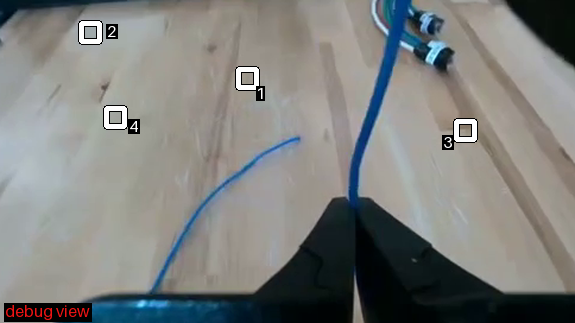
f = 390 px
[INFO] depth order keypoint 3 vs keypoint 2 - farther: keypoint 2
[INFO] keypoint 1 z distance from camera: 15.4 inches
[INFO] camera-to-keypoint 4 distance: 14.6 inches
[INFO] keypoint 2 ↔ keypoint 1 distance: 9.5 inches
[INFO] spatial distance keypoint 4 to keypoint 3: 12.4 inches
